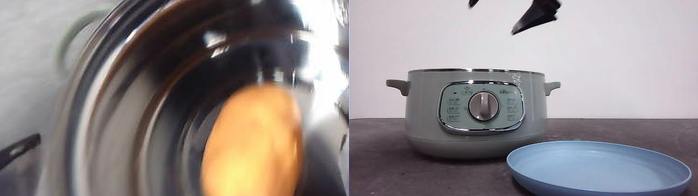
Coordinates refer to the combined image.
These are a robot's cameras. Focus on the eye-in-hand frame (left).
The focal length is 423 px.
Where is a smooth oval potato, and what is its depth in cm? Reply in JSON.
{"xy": [252, 160], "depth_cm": 24.8}
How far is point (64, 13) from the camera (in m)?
0.48
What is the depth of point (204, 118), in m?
0.33
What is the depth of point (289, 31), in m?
0.29
